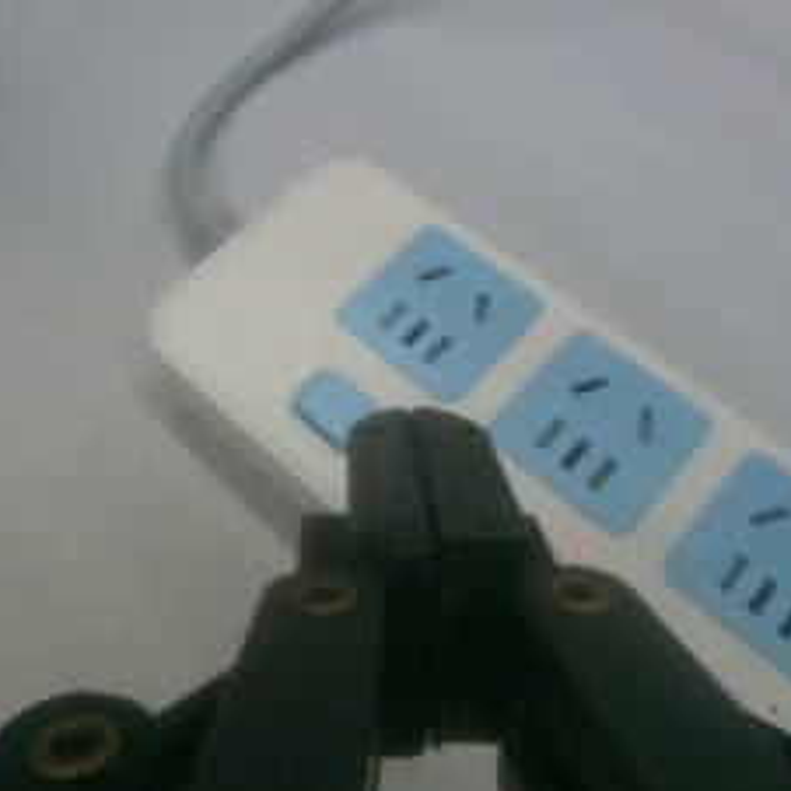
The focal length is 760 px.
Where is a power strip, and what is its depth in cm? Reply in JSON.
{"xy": [355, 309], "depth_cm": 16.8}
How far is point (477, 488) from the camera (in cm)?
8.8
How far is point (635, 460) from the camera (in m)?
0.15
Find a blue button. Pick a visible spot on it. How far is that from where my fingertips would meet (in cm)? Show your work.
Where the fingertips would meet: at (401, 464), depth ≈ 11.2 cm
Blue button: at (330, 404), depth ≈ 15.8 cm
Forward = object depth - fingertip depth = 15.8 - 11.2 = 4.6 cm
Right of the fingertips ≈ -1.1 cm
Down from the fingertips ≈ -1.0 cm
Total distance = √(forward² + right² + down²) = √(4.6² + (-1.1)² + (-1.0)²) = 4.8 cm
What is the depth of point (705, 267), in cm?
20.3
